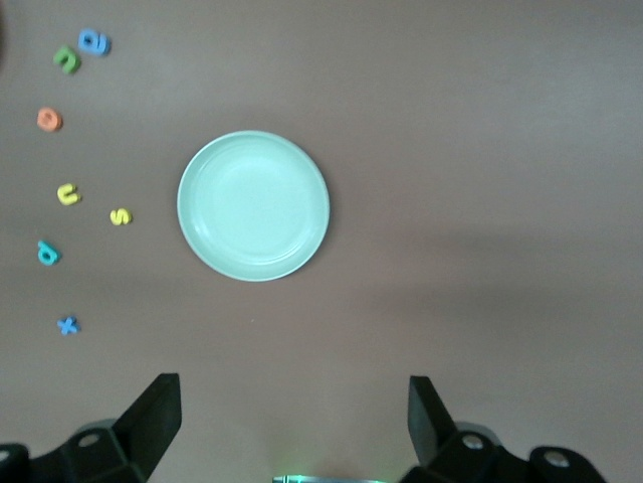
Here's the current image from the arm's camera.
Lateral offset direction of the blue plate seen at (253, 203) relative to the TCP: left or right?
I'd say left.
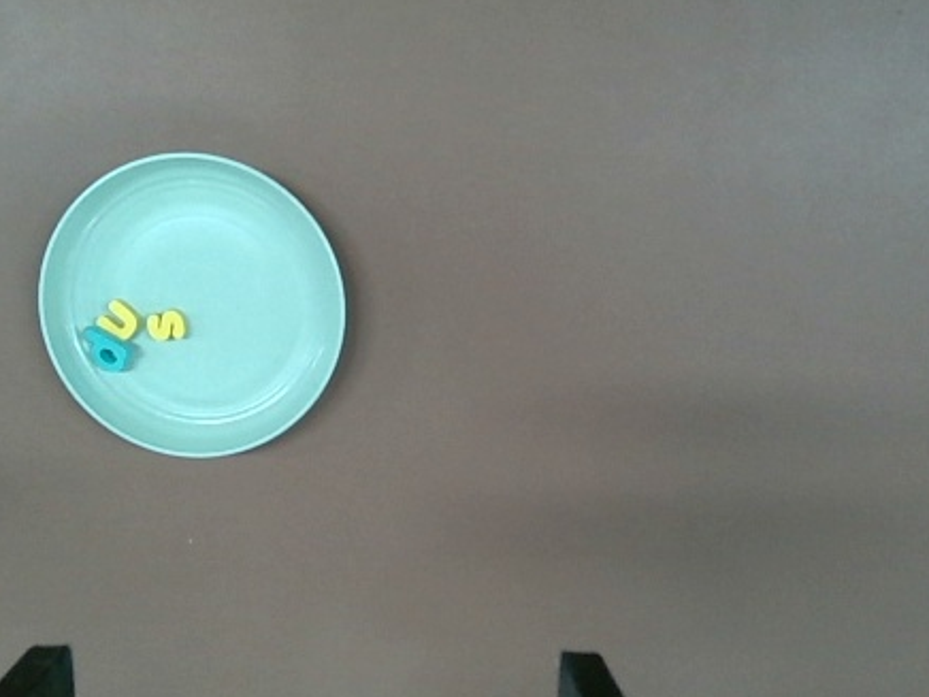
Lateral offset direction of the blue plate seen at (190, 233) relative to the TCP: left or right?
I'd say left.
